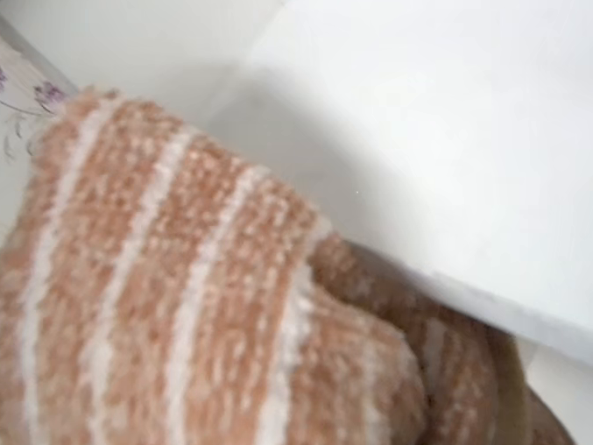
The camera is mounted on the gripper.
Depth of the cloth @ (x=176, y=328) from the viewer?
=> ~7.8 centimetres
How far is point (x=291, y=116) to the cloth @ (x=176, y=328)?
=> ~5.6 centimetres
Report the point-to-point distance between point (x=450, y=77) and point (x=405, y=277).
=> ~3.5 centimetres
How far is point (x=71, y=72) from where the picture was taken?
=> ~11.5 centimetres
I'd like to know how much farther point (x=291, y=116) is than point (x=454, y=303) from where the camera is.
=> ~3.2 centimetres
What distance is point (x=405, y=277) from the camera at?
=> ~9.3 centimetres
